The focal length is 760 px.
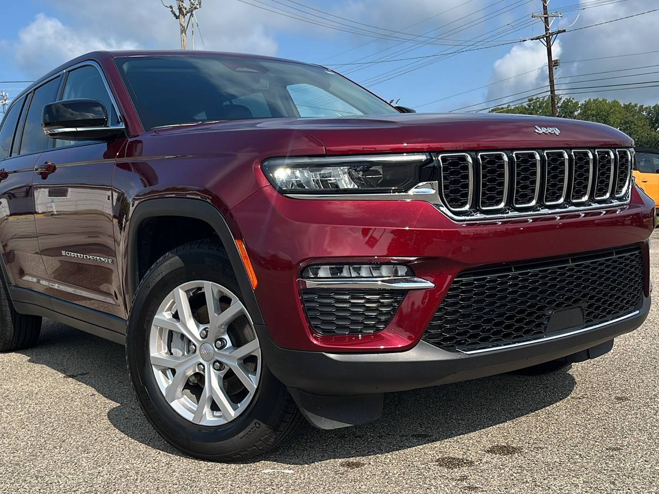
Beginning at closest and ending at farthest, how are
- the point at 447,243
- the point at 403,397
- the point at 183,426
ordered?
the point at 447,243
the point at 183,426
the point at 403,397

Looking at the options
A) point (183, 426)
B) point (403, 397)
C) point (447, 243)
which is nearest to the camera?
point (447, 243)

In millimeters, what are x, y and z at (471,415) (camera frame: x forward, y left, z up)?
(3367, -627, -747)

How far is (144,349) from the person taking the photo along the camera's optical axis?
3.09m

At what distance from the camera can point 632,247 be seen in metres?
3.18

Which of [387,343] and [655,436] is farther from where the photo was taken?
[655,436]

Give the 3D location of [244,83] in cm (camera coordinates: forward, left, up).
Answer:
(401, 45, 87)

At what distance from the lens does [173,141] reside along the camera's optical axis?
3101 millimetres

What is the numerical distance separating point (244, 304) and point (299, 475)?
653 millimetres

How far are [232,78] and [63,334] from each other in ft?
9.35

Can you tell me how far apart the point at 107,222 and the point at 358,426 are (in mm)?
1462

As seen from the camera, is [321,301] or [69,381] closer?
[321,301]

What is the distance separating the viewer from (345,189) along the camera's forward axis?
2.52 metres

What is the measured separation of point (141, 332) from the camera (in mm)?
3098

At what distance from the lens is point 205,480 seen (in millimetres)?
2745

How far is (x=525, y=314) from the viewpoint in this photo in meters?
2.77

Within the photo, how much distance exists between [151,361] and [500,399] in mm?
1642

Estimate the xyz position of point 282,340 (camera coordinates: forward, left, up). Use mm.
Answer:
(2585, 160, -318)

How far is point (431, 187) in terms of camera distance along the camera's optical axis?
2543 millimetres

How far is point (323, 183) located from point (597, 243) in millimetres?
1144

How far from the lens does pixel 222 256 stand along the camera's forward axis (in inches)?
111

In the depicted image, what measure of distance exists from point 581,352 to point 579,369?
0.92m
